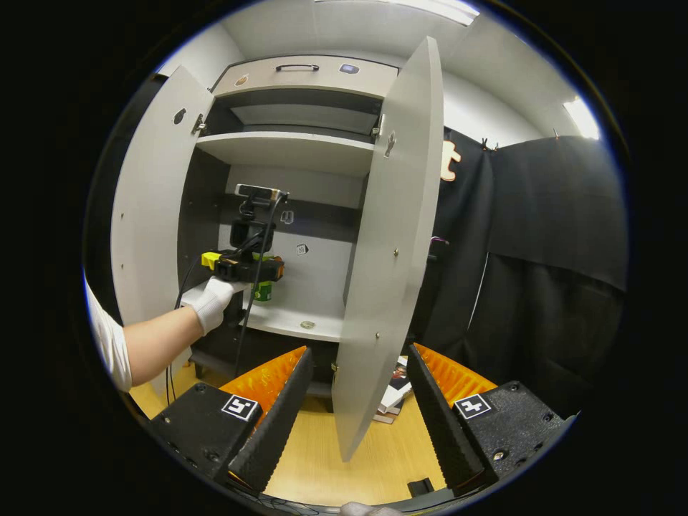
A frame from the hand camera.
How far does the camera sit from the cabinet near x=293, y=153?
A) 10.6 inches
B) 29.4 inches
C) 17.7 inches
C) 17.7 inches
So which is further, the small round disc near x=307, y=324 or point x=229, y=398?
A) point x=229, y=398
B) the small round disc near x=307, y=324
B) the small round disc near x=307, y=324
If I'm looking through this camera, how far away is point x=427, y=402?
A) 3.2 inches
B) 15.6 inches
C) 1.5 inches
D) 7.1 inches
A) 3.2 inches
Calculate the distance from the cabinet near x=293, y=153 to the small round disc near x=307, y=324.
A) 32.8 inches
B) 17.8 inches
B) 17.8 inches
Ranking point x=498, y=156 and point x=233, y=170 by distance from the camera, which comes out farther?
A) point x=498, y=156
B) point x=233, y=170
A) point x=498, y=156
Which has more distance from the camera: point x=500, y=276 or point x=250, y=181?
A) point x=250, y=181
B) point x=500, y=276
B) point x=500, y=276
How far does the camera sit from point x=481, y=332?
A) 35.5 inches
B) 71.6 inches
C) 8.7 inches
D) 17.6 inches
A) 35.5 inches
